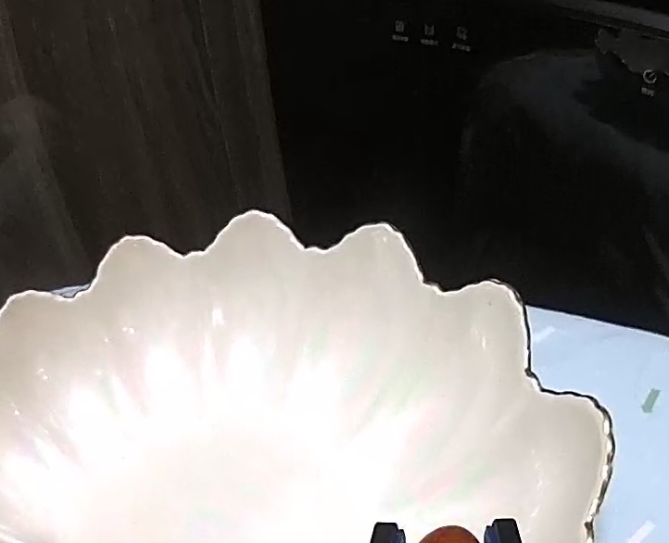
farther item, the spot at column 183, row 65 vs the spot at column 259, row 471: spot at column 183, row 65
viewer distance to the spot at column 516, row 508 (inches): 6.5
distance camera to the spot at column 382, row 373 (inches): 8.8
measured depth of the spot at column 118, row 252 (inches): 10.2
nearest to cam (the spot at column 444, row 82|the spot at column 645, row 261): spot at column 645, row 261
